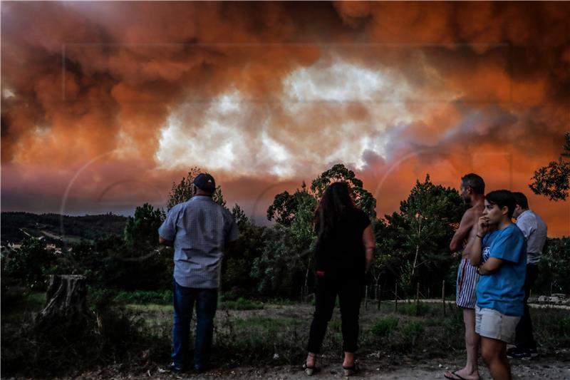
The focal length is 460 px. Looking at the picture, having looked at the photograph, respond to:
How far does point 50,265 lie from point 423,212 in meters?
24.4

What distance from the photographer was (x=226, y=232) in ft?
14.4

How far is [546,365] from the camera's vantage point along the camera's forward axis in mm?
4512

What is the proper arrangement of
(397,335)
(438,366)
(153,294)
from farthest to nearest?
(153,294), (397,335), (438,366)

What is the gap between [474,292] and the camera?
3887 millimetres

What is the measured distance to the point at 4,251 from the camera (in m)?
6.66

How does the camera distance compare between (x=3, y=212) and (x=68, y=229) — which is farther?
(x=68, y=229)

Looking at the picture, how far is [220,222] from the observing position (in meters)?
4.32

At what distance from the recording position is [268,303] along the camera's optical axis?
19.9 m

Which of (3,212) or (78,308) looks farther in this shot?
(3,212)

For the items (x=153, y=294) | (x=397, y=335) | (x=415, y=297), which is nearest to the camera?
(x=397, y=335)

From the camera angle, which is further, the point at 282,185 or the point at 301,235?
the point at 301,235

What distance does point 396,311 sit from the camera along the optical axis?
14.7 metres

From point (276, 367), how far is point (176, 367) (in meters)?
0.92

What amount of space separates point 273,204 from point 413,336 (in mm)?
21873

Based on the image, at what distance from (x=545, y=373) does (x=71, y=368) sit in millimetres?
4313

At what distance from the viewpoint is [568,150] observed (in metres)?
13.2

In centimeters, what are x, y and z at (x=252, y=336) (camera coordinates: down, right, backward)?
(169, -37, -532)

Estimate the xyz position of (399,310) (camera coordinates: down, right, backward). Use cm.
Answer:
(393, 373, -1507)

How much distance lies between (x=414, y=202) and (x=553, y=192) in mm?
18271

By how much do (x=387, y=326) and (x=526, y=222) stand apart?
2121 mm

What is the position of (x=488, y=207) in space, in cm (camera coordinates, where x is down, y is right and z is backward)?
(12, 141, -320)

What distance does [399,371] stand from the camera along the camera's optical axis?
13.9 ft
